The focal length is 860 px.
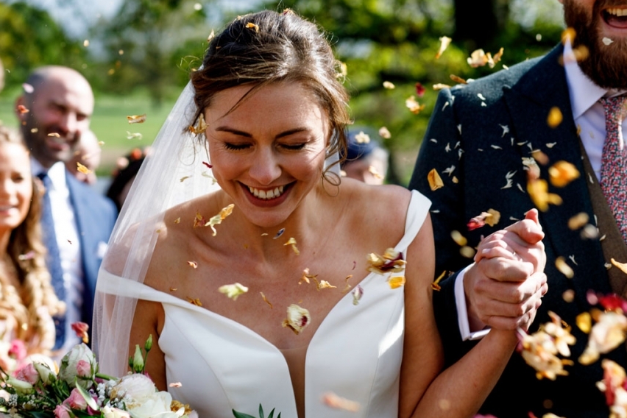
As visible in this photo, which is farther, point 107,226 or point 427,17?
point 427,17

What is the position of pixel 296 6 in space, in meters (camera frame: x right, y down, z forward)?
(-0.19, -2.22, 9.39)

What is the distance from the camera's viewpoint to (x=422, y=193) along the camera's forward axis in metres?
3.16

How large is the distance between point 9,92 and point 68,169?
578 centimetres

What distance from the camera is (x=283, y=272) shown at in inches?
116

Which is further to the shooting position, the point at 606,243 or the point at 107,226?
the point at 107,226

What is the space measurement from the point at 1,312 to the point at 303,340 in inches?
72.6

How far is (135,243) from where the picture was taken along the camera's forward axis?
2861mm

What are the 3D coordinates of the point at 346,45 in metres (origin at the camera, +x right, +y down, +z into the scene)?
(0.38, -1.85, 9.67)

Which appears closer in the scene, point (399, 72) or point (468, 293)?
point (468, 293)

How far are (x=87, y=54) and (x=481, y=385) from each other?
9.28 metres

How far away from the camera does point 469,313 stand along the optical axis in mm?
2853

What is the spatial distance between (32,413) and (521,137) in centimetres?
188

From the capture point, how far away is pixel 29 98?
5.14 metres

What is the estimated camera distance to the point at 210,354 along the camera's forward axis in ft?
9.13

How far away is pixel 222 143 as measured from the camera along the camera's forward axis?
2672 mm

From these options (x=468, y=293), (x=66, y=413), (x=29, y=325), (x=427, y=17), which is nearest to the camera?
(x=66, y=413)

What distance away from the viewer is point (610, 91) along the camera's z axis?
301 centimetres

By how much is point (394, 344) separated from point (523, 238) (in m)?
0.65

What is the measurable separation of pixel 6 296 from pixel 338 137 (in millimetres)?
2019

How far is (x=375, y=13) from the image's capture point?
9.61 meters

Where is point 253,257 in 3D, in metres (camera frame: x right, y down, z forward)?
(-0.21, 0.17, 2.97)

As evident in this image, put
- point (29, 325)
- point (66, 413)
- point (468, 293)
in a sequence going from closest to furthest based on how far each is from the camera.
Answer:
point (66, 413)
point (468, 293)
point (29, 325)
